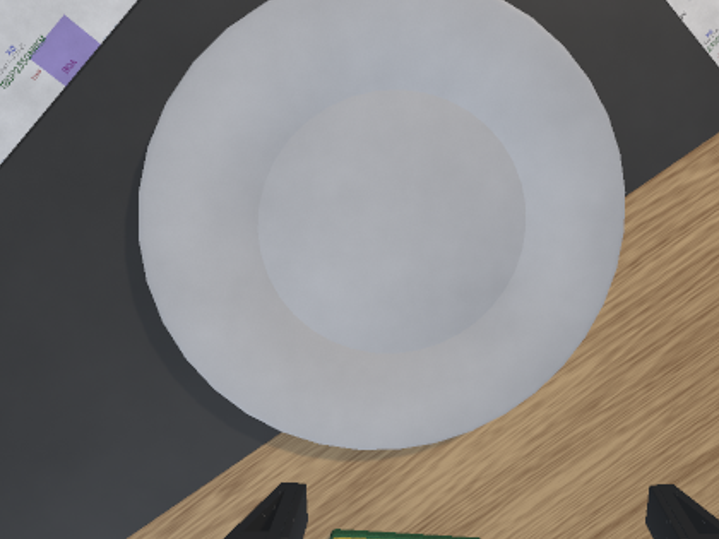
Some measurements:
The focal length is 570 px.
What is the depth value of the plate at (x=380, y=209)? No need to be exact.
32 centimeters.
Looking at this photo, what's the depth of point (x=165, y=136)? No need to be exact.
Its depth is about 29 centimeters.
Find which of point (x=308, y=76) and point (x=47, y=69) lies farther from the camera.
Probably point (x=47, y=69).
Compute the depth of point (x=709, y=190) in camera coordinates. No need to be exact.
That's 33 centimeters.
